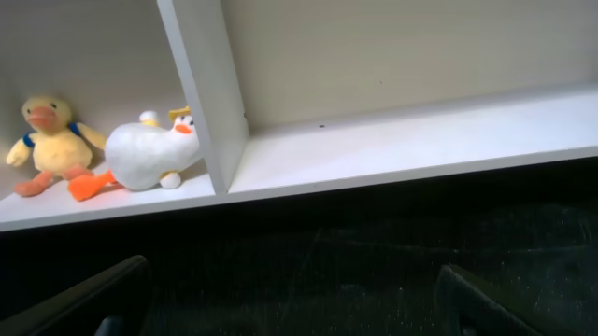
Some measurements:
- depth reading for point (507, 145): 33 centimetres
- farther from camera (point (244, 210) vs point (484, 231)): point (244, 210)
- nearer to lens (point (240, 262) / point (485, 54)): point (240, 262)
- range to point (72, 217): 33 centimetres
